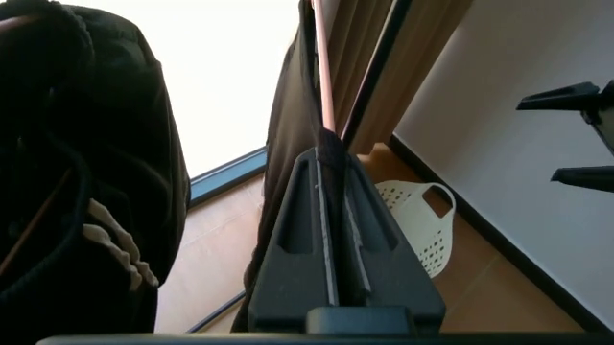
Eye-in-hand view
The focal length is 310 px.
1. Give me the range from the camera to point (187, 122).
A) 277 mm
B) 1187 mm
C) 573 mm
B)
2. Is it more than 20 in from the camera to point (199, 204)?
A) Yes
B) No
A)
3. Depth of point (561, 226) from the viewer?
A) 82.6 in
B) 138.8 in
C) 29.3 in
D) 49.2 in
D)
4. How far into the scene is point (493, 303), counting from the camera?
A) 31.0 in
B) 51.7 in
B)
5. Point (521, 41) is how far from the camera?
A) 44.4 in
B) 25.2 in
A)
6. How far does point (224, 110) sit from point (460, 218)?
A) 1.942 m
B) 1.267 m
B)
